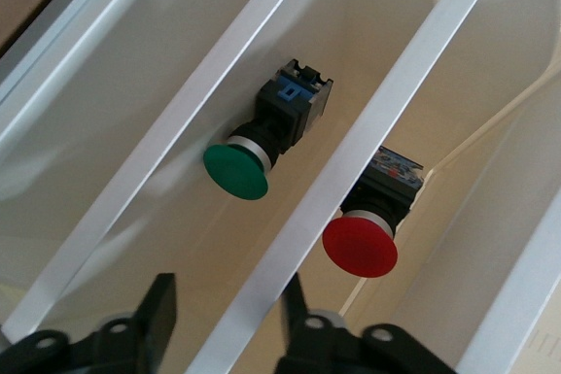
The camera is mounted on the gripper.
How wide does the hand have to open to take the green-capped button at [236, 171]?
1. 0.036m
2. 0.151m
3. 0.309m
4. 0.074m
1.
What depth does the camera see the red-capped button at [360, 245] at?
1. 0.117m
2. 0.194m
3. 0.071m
2.
